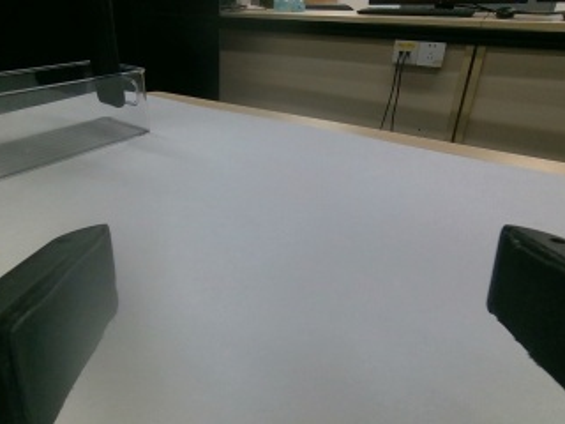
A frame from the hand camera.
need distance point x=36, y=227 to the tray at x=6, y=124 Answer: Somewhere around 12.3cm.
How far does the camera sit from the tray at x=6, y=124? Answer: The tray at x=6, y=124 sits about 32.7cm away.
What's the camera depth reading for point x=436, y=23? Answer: 132.7cm, roughly.
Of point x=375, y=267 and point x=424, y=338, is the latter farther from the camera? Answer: no
